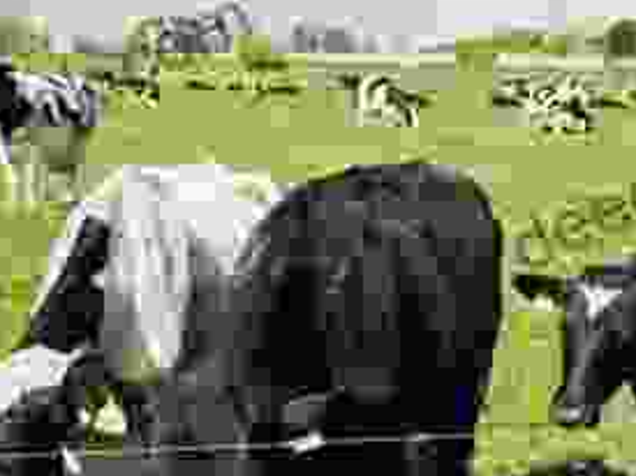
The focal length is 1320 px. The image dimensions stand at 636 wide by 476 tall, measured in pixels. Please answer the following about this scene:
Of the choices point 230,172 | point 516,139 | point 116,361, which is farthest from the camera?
point 516,139

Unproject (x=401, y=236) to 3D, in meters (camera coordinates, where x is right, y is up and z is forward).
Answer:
(0.31, 0.00, 5.01)

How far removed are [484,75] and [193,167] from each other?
210 feet

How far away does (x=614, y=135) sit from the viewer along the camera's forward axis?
37.2 m

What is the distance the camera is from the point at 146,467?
421 cm

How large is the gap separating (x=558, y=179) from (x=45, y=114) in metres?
11.2

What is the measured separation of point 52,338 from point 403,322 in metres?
1.34

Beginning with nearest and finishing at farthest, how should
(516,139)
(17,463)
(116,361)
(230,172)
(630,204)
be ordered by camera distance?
(17,463), (116,361), (230,172), (630,204), (516,139)

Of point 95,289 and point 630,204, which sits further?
point 630,204

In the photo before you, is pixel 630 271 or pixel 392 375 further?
pixel 630 271

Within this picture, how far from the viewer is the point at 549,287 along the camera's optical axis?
638cm

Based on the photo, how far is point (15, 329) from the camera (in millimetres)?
11254

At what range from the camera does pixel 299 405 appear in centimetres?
432

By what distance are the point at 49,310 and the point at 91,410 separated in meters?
0.44

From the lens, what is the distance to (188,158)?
1015 inches

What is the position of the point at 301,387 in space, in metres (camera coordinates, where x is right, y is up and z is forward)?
(-0.06, -0.52, 4.57)

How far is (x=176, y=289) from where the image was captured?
5.04m

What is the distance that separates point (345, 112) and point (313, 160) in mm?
15262

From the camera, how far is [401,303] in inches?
194

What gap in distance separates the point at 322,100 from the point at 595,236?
98.3 ft

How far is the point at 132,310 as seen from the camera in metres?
5.05

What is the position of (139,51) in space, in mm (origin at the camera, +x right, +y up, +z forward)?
(-7118, 7397, 53090)

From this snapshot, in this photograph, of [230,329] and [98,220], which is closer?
[230,329]
